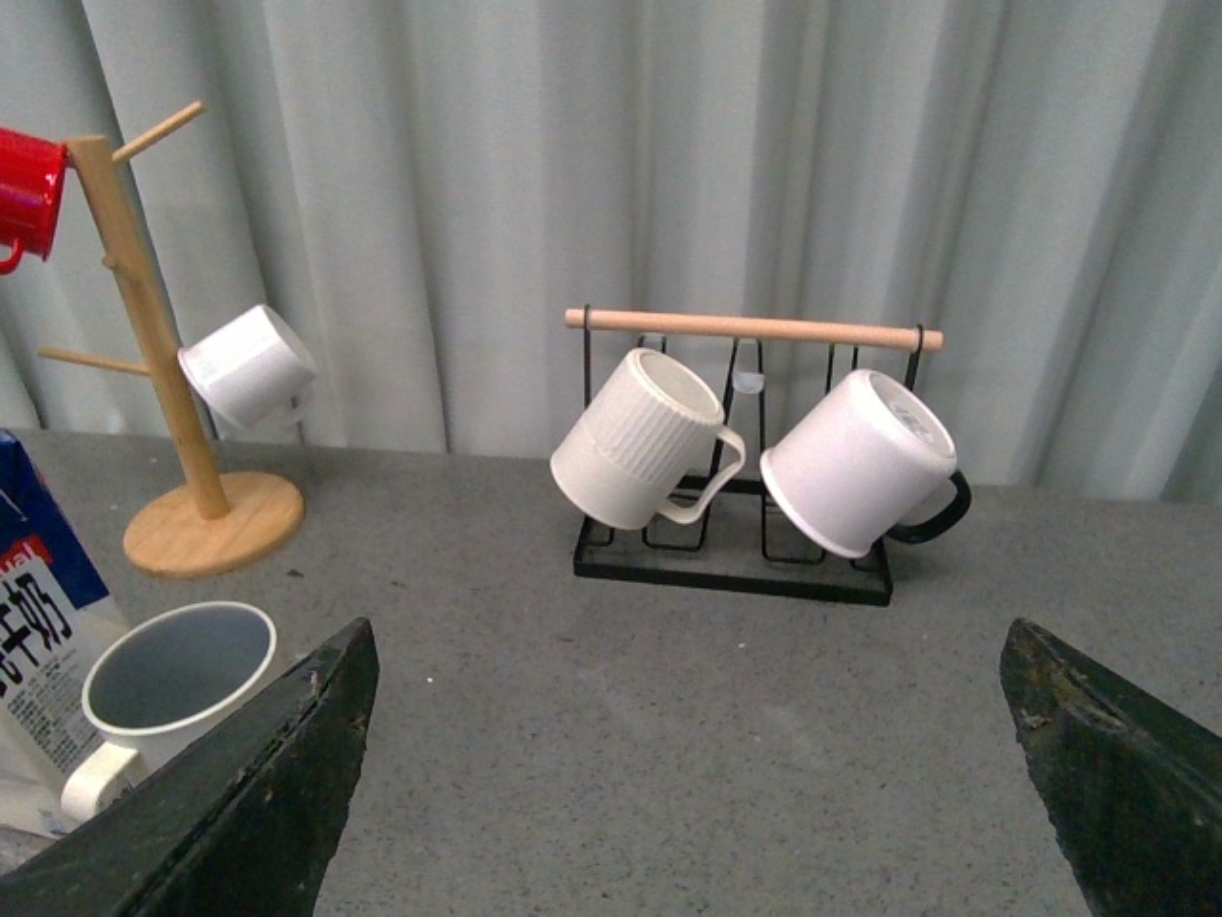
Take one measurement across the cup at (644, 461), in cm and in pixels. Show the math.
Physical span ≈ 11.4 cm
Opposite edges: (598, 521), (705, 384)
Apparent span = sqrt((705 - 598)^2 + (521 - 384)^2) = 174 px
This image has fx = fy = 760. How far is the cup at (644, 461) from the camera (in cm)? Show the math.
Distance = focal length * physical span / apparent span = 760 * 11.4 / 174 = 49.8 cm
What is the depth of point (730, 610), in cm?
51.8
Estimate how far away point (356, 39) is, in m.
0.52
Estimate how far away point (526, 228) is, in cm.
59.6
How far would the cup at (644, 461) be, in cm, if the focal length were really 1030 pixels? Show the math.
Distance = focal length * physical span / apparent span = 1030 * 11.4 / 174 = 67.5 cm
